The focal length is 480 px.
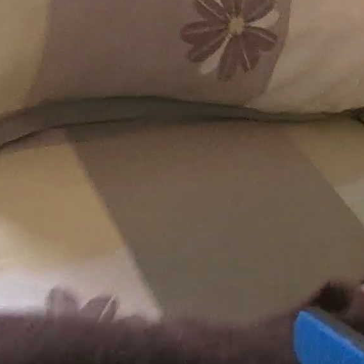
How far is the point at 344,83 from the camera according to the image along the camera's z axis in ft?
1.73

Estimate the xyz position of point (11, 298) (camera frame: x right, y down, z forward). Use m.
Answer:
(-0.111, 0.077, 0.293)

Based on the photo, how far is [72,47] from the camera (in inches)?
14.62

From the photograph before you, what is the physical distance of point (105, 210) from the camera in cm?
37.4

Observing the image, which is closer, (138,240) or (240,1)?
(138,240)

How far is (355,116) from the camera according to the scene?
1.991 feet

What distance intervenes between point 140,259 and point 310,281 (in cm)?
14.1

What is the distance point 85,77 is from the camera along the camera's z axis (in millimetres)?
392

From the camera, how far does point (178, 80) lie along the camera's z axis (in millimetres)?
435

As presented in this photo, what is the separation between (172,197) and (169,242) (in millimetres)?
52

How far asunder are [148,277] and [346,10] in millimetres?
366

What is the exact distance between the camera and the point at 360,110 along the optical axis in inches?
23.60

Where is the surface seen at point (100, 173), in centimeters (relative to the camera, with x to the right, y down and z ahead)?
(-6.9, -0.7, 40.4)

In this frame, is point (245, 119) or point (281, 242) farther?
point (245, 119)

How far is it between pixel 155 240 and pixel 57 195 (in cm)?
8.7

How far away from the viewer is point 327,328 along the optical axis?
11.5cm

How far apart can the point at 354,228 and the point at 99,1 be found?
0.31 meters

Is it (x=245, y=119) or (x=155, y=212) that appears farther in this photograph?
(x=245, y=119)

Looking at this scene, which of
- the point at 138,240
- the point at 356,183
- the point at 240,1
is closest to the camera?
the point at 138,240

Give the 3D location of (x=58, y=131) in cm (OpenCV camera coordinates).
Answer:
(-11.3, -4.7, 42.8)

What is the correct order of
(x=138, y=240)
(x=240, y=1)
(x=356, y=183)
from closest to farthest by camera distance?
(x=138, y=240) < (x=240, y=1) < (x=356, y=183)

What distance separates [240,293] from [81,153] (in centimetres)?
18.3

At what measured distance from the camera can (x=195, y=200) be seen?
1.345ft
